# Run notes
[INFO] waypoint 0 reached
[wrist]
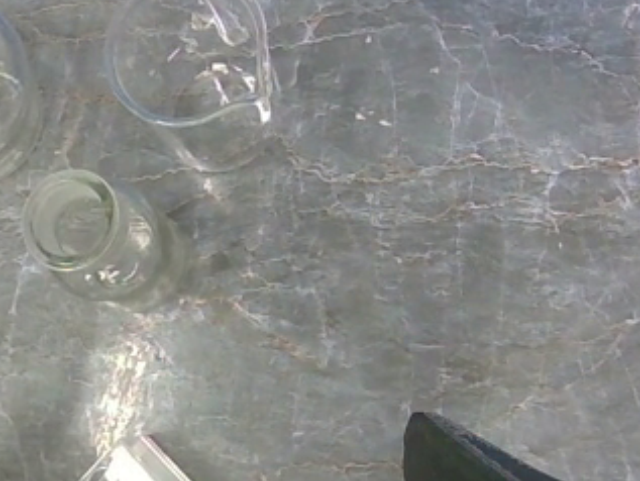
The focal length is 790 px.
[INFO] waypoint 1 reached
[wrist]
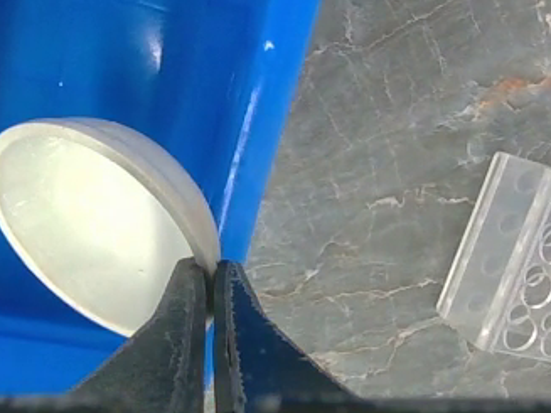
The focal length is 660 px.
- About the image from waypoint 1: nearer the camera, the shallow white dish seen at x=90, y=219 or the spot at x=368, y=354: The shallow white dish seen at x=90, y=219
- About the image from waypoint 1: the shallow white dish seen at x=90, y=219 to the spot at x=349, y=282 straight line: 0.147 m
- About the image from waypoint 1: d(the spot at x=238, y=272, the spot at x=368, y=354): 0.174 m
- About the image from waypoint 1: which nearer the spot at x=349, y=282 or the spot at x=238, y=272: The spot at x=238, y=272
